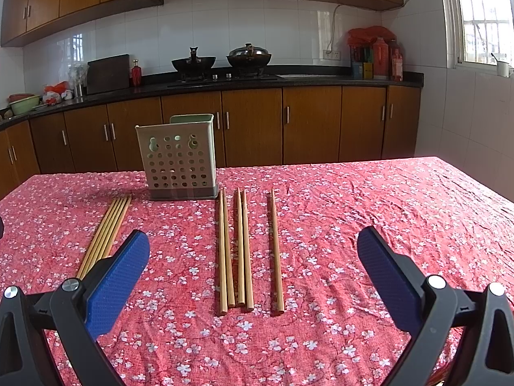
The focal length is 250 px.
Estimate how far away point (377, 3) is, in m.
1.706
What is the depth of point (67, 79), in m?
1.793
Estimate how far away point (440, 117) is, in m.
1.483
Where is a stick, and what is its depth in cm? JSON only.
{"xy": [275, 234], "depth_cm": 34.3}
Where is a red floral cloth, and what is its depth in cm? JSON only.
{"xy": [314, 361], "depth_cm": 16.4}
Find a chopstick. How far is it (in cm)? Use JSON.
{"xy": [239, 209], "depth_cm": 41.0}
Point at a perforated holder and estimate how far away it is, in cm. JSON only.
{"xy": [176, 152], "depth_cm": 41.6}
